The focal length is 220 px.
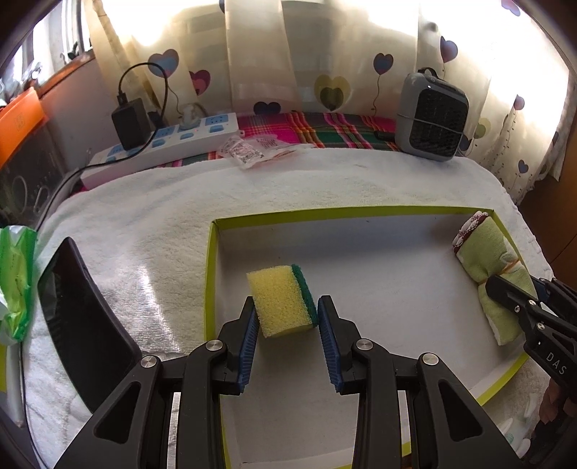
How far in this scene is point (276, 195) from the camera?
0.195 meters

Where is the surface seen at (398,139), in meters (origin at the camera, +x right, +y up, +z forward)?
(0.165, 0.158, 0.274)

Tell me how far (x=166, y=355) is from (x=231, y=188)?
0.499 feet

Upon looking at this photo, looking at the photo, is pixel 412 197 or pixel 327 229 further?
pixel 412 197

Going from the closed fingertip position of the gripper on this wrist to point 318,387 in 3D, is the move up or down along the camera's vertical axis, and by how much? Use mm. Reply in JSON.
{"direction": "down", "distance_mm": 46}

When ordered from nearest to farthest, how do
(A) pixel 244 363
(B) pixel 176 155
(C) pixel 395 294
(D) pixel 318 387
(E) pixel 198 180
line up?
(A) pixel 244 363
(D) pixel 318 387
(C) pixel 395 294
(E) pixel 198 180
(B) pixel 176 155

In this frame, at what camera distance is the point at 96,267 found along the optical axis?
0.140m

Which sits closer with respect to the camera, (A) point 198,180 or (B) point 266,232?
(B) point 266,232

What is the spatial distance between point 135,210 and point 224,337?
17.9cm

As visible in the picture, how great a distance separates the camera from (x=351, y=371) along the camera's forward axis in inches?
2.59

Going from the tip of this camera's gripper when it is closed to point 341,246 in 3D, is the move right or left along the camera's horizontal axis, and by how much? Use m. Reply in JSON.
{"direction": "right", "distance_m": 0.039}

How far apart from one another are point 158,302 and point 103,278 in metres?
0.064

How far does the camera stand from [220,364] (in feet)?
0.226

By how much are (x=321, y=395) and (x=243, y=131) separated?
0.324m

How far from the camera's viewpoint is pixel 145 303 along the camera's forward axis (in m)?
0.128

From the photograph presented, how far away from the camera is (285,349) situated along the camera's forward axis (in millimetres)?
120

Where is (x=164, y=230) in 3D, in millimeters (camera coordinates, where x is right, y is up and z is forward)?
(-102, 12, 164)

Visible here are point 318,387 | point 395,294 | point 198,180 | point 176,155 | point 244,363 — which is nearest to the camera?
point 244,363

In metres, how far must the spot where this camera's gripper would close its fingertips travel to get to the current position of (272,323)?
0.030

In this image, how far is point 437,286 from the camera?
14.5 cm

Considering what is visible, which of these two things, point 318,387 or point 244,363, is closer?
point 244,363

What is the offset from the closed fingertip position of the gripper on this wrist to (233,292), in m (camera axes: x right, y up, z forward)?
(-0.034, 0.005, 0.008)

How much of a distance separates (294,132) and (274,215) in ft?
0.716

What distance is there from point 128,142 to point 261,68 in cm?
21.9

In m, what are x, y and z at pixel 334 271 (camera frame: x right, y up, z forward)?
(0.032, -0.018, 0.150)

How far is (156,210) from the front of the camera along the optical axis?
0.180 meters

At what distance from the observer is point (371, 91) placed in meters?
0.309
